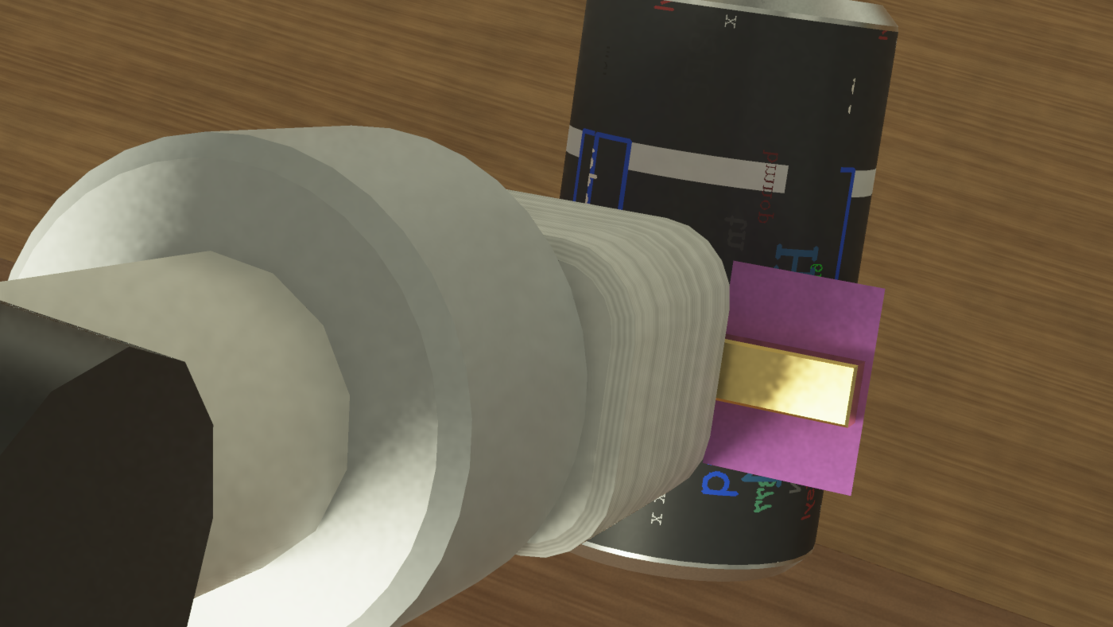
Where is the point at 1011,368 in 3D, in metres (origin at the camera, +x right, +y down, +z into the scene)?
(0.402, 0.048, 1.769)

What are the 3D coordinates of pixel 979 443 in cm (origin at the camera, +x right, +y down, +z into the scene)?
(36.0, 11.1, 170.6)

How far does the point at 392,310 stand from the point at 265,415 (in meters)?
0.023

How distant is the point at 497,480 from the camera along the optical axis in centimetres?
24.6

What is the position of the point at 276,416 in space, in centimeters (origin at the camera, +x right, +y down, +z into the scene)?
(-3.1, 1.1, 22.1)

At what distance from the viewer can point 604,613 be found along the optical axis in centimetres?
60.9

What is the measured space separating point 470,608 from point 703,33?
10.41 inches

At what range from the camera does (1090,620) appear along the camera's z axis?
62.15 inches

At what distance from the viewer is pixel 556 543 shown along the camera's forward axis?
11.00 inches

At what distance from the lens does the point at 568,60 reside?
2065mm

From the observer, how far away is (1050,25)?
212.0cm

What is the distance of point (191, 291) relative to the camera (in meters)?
0.222

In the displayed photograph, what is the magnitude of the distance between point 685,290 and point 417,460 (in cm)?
7.3

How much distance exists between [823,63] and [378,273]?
0.185m

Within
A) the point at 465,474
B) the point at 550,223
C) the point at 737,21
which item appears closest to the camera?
the point at 465,474

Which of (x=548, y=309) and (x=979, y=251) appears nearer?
(x=548, y=309)

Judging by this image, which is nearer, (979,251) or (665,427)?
(665,427)

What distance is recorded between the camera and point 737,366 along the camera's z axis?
31.9cm

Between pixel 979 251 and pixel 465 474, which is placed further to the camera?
pixel 979 251

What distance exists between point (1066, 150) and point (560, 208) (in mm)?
1747

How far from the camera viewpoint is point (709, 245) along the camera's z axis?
0.315 m

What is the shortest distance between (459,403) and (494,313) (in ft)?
0.052

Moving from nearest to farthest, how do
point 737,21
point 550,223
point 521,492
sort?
point 521,492, point 550,223, point 737,21
